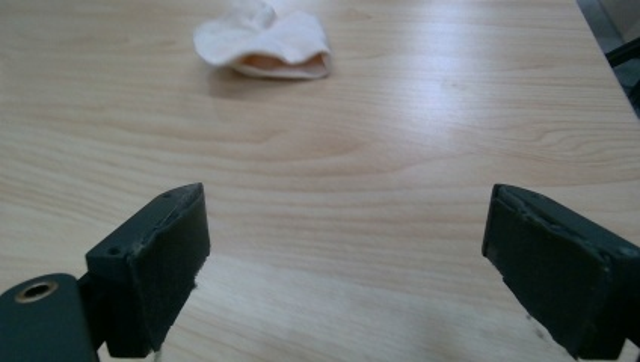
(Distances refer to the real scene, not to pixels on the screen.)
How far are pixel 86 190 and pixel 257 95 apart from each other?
11.7 cm

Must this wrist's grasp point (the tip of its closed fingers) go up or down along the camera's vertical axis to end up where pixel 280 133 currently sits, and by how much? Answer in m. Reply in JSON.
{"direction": "up", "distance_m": 0.035}

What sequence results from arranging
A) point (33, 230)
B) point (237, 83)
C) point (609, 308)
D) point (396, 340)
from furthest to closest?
point (237, 83), point (33, 230), point (396, 340), point (609, 308)

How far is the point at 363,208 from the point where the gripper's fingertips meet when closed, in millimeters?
49

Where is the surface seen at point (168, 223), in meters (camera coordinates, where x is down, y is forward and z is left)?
(0.010, 0.073, 0.034)

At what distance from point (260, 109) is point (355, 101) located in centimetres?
6.3

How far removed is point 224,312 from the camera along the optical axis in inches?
5.19

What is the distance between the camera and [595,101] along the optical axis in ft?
0.65

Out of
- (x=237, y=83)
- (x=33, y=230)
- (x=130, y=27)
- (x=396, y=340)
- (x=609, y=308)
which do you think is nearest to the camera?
(x=609, y=308)

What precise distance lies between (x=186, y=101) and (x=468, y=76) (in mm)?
195

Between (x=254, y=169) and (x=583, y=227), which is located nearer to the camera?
(x=583, y=227)

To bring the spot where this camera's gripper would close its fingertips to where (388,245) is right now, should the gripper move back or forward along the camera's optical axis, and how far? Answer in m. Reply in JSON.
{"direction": "forward", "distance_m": 0.033}

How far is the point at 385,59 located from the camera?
24.4cm

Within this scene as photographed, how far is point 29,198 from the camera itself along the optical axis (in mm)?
181

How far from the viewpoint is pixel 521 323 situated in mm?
121

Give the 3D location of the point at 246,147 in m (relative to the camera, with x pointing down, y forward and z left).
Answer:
(-0.020, 0.194, 0.043)

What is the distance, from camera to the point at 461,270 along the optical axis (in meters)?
0.14

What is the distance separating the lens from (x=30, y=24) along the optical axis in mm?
339

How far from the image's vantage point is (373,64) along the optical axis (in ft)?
0.79

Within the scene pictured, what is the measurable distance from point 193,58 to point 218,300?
8.26 inches

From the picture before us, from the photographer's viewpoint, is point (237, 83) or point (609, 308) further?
point (237, 83)

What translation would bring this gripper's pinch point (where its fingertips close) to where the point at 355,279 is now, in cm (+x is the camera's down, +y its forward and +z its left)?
(3.5, 2.4, -0.6)

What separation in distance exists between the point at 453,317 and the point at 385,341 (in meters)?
0.03

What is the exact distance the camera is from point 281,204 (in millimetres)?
165

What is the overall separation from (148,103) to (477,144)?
217 mm

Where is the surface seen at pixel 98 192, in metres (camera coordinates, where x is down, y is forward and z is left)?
(0.006, 0.180, 0.122)
